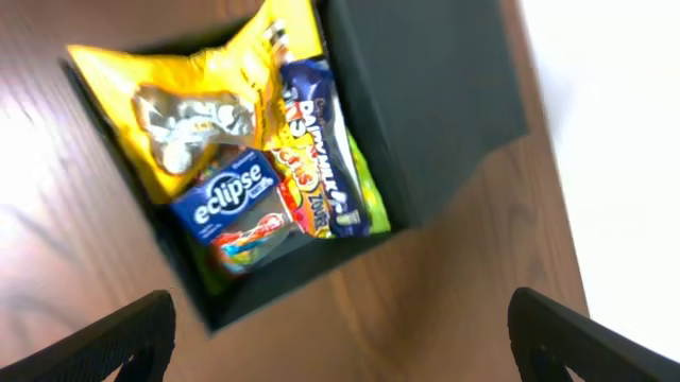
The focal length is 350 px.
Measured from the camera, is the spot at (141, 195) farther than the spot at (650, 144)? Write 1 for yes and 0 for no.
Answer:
0
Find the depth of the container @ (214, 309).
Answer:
272 millimetres.
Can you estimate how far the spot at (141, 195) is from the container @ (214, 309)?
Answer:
106 millimetres.
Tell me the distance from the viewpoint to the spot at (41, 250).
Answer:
265 millimetres.
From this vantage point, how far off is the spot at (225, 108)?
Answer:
218 millimetres.
